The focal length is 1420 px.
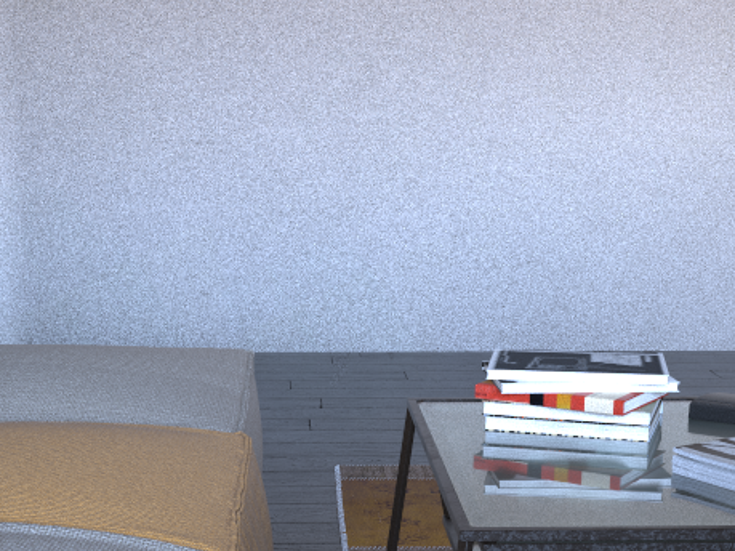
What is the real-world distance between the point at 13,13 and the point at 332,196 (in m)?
1.28

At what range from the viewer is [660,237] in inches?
208

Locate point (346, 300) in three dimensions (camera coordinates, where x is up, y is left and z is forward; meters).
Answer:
(-0.09, 0.08, 5.24)

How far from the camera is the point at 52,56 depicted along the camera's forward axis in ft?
16.7

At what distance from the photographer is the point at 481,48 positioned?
5161 millimetres

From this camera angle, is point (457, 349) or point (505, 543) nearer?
point (505, 543)

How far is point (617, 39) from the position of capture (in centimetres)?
518

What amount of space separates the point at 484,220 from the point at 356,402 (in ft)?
3.81

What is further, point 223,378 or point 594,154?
point 594,154

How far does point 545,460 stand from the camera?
77.3 inches

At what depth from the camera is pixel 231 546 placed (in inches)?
67.7

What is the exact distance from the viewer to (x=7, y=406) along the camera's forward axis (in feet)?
8.08

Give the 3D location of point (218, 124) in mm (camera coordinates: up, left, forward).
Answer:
(536, 533, 5140)

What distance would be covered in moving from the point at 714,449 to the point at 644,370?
0.81 ft

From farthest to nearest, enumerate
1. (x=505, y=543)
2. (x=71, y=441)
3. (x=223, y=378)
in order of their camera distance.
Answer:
1. (x=223, y=378)
2. (x=71, y=441)
3. (x=505, y=543)

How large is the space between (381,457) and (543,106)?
6.46 ft

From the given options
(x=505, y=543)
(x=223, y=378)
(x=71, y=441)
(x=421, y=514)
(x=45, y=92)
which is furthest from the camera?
(x=45, y=92)

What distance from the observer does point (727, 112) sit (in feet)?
17.2

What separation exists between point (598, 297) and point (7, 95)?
2.25m

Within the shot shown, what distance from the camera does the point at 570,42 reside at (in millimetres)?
5175

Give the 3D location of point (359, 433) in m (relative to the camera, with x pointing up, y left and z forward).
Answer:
(-0.44, 0.02, 3.93)

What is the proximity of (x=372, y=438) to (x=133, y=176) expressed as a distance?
68.1 inches

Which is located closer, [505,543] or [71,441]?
[505,543]
